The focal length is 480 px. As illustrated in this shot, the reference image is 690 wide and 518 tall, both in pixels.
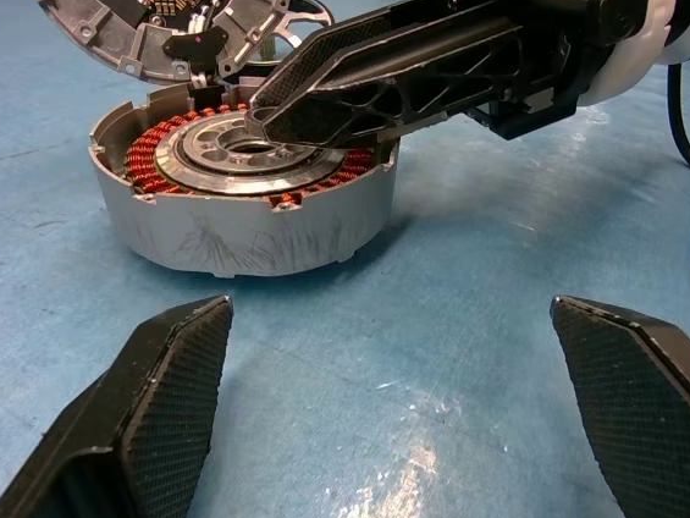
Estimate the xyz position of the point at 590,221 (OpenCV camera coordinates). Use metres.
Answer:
(0.096, -0.014, 0.186)

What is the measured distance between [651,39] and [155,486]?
0.16 meters

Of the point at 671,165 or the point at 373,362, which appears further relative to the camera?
the point at 671,165

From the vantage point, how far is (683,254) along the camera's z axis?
0.17 m

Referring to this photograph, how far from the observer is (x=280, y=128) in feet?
0.43

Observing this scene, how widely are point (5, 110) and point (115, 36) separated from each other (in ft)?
0.33

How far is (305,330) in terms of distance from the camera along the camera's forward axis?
0.435ft

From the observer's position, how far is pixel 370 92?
0.12m

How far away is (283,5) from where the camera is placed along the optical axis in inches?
7.49

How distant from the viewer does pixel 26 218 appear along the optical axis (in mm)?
166

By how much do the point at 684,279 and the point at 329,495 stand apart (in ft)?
0.46

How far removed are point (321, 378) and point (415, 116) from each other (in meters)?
0.07

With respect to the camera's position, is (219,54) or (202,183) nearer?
(202,183)

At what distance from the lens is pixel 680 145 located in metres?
0.23

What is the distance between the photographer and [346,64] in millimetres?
126

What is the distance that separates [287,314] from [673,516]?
0.318ft

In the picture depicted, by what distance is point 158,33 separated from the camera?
0.18 meters

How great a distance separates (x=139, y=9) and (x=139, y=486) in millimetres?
170

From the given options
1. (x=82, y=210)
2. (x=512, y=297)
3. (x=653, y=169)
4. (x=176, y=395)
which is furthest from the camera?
(x=653, y=169)

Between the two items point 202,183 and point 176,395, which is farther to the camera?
point 202,183

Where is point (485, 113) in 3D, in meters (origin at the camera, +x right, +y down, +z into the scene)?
(0.046, -0.047, 0.157)

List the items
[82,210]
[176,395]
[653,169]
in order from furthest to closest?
[653,169] → [82,210] → [176,395]

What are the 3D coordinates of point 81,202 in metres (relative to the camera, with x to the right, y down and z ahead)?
(-0.095, -0.020, 0.175)
